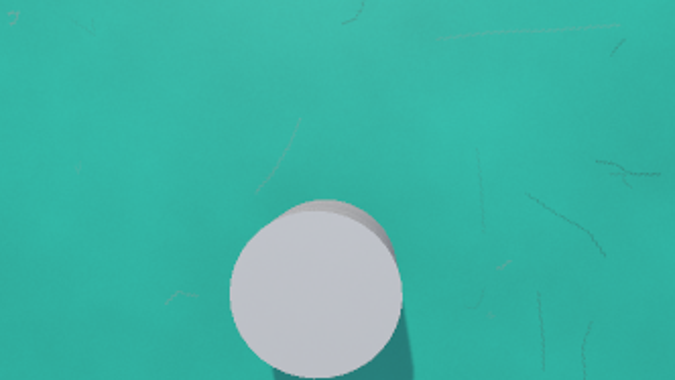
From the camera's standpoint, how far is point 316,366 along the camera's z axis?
0.412 ft

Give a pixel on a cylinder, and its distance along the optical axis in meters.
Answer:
[318,289], 0.124 meters

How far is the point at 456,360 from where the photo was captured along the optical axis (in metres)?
0.152

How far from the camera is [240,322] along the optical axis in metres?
0.126

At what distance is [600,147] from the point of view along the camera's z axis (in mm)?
145

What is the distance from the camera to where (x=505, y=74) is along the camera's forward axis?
0.146m

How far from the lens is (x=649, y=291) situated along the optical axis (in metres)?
0.147

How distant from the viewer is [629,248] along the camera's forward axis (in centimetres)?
14.6

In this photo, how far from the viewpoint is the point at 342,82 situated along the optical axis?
0.148 m
